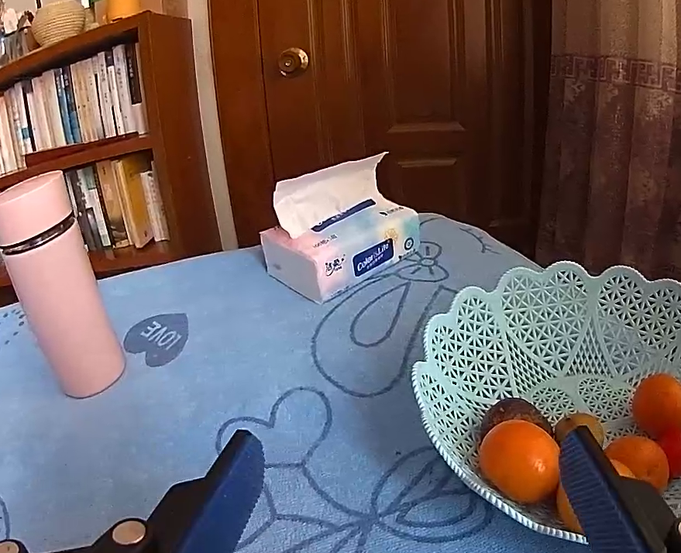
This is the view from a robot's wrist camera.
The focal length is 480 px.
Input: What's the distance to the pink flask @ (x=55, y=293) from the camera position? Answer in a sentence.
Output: It's 0.295 m away.
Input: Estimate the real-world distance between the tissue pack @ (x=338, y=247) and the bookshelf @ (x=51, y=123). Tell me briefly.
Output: 0.988 m
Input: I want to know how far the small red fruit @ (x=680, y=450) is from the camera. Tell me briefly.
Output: 0.192 m.
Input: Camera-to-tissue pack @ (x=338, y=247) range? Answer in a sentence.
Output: The tissue pack @ (x=338, y=247) sits about 0.407 m away.
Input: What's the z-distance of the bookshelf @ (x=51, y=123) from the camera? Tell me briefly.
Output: About 0.979 m from the camera.
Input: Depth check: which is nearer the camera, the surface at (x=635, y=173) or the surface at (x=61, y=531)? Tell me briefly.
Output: Should be the surface at (x=61, y=531).
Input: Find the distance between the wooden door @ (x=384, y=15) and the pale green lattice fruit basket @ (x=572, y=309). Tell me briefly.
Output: 0.956 m
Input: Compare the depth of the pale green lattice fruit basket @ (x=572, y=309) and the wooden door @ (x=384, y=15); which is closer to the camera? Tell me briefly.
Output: Going with the pale green lattice fruit basket.
